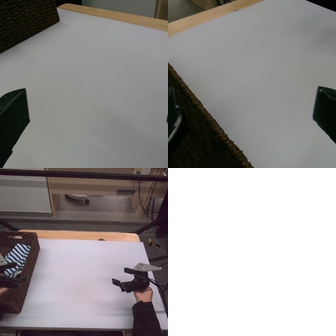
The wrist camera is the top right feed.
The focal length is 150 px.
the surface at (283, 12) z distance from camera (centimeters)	54
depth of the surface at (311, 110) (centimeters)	29
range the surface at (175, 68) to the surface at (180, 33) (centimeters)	14
